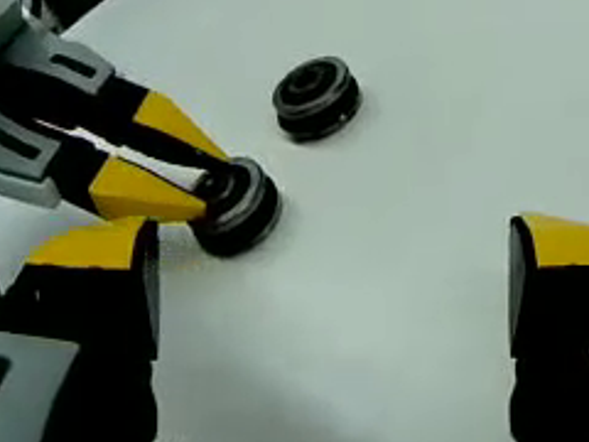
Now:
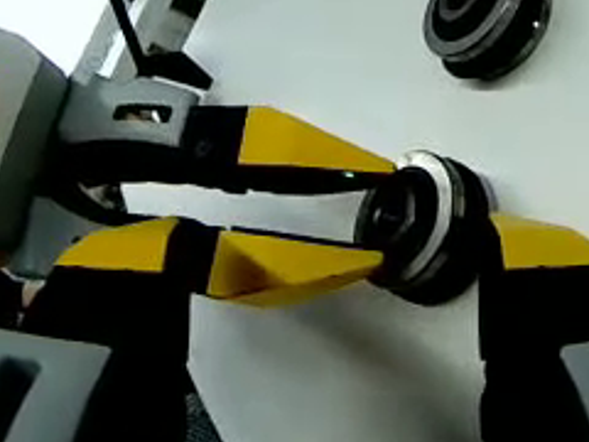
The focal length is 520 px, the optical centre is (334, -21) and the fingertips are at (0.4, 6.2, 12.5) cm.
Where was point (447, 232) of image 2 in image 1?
[246, 208]
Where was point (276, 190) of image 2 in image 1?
[142, 151]
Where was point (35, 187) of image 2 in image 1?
out of view
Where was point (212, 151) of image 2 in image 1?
[113, 106]
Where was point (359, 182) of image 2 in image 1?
[200, 161]
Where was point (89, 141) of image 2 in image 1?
[27, 68]
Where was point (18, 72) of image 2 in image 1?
out of view
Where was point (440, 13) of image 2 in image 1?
[289, 86]
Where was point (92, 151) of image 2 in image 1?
[25, 74]
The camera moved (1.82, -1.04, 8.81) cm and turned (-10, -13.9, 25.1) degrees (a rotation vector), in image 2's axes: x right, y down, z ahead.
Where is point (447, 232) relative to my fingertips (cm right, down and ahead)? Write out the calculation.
In image 1: (246, 208)
Lens distortion: significant, but it mostly cancels in the depth
With the camera's turn undone = (246, 208) rotated by (10, 13.9, -25.1) degrees = (452, 98)
Parallax in y = 98 - 232 = -134 px
Pixels from centre = 98 - (-21) = 119 px
Depth = (focal length · move down - pixels from centre · move ahead) / parallax = (520 · (-1.04) - 119 · 8.81) / (-134) = (-540.8 - 1048.39) / (-134) = -1589.19 / (-134) = 11.9 cm
Right of the camera ≈ 2.9 cm
Down from the camera ≈ 6.4 cm
Offset = (right, down, depth) - fingertips = (2.9, 6.4, 11.9) - (0.4, 6.2, 12.5) = (2.5, 0.2, -0.6) cm
Between the fingers? maybe
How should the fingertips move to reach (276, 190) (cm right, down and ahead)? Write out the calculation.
In image 1: (142, 151)
Lens distortion: too large to triangulate
Depth by eye ≈ 15.3 cm
Right of the camera ≈ -1.8 cm
Down from the camera ≈ 6.6 cm
Offset = (right, down, depth) - fingertips = (-1.8, 6.6, 15.3) - (0.4, 6.2, 12.5) = (-2.2, 0.4, 2.8) cm
Between the fingers? no
